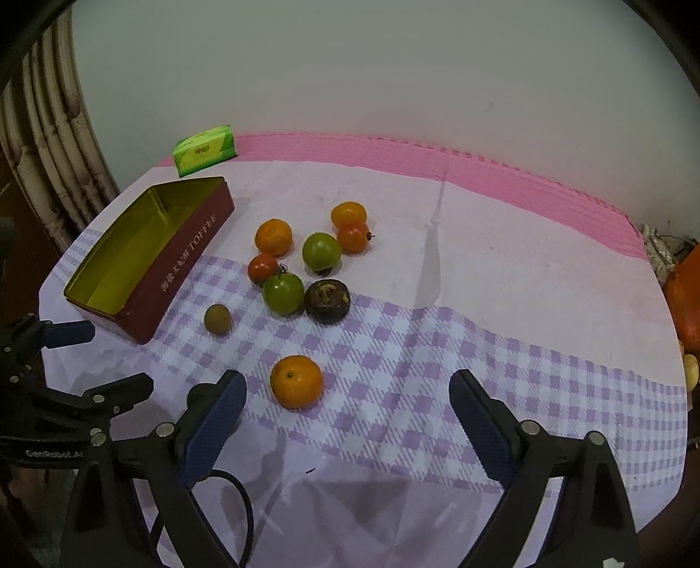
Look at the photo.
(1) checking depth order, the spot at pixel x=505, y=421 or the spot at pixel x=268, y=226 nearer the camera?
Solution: The spot at pixel x=505, y=421.
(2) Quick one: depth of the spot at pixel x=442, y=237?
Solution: Roughly 29.1 cm.
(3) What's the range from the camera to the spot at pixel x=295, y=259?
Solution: Roughly 27.6 cm.
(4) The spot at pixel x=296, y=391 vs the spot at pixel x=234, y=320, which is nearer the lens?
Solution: The spot at pixel x=296, y=391.
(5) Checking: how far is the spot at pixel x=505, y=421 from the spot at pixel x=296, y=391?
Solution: Roughly 13.2 cm.
